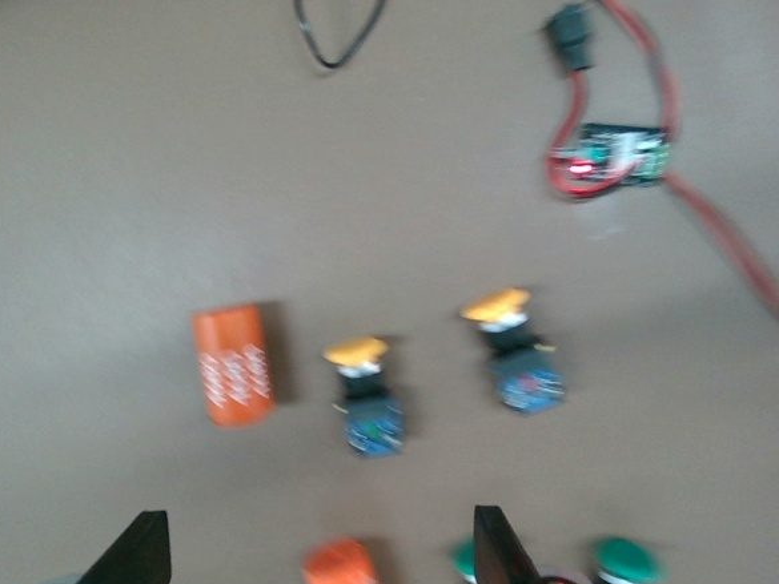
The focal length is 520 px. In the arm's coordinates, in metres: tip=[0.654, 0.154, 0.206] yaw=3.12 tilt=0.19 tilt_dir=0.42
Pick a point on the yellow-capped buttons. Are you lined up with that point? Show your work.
Yellow-capped buttons: at (365, 394)
Spot straight below the gripper: (395, 360)
Offset right in the image ≈ -0.019 m
Offset up in the image ≈ -0.018 m
Image right, in the arm's axes = (cos(yaw), sin(yaw)) = (cos(3.12), sin(3.12)) = (-1.000, 0.022)
Image up, in the arm's axes = (-sin(yaw), cos(yaw)) = (-0.022, -1.000)
Move = offset right × image right + offset up × image up = -0.019 × (-1.000, 0.022) + (-0.018) × (-0.022, -1.000) = (0.019, 0.018) m
New position = tip + move = (0.654, 0.154) + (0.019, 0.018) = (0.673, 0.172) m
Distance to move = √(0.019² + 0.018²) = 0.026 m
Lined up (within 0.02 m)? 0.026 ≥ 0.02, so no
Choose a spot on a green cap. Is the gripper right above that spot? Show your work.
Green cap: at (626, 563)
Spot straight below the gripper: (395, 360)
Offset right in the image ≈ 0.158 m
Offset up in the image ≈ -0.132 m
Image right, in the arm's axes = (cos(yaw), sin(yaw)) = (cos(3.12), sin(3.12)) = (-1.000, 0.022)
Image up, in the arm's axes = (-sin(yaw), cos(yaw)) = (-0.022, -1.000)
Move = offset right × image right + offset up × image up = 0.158 × (-1.000, 0.022) + (-0.132) × (-0.022, -1.000) = (-0.155, 0.135) m
New position = tip + move = (0.654, 0.154) + (-0.155, 0.135) = (0.499, 0.289) m
Distance to move = √((-0.155)² + 0.135²) = 0.206 m
Lined up (within 0.02 m)? 0.206 ≥ 0.02, so no
